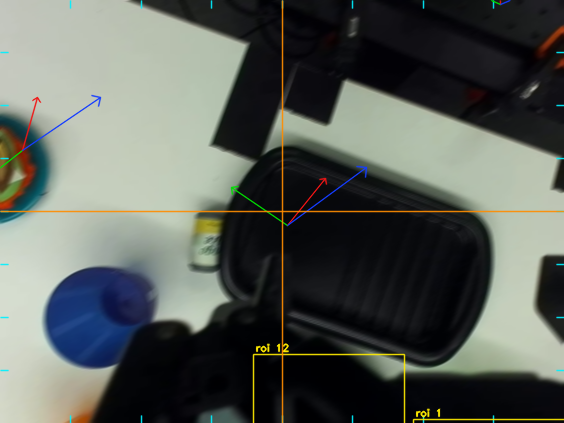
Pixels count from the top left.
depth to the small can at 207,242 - 43.7 centimetres
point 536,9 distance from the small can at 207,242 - 38.5 centimetres
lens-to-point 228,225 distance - 43.4 centimetres
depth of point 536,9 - 42.6 centimetres
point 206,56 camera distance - 46.1 centimetres
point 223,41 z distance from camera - 46.1 centimetres
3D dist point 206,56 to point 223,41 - 2.3 centimetres
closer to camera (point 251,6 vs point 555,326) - point 555,326
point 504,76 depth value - 43.4 centimetres
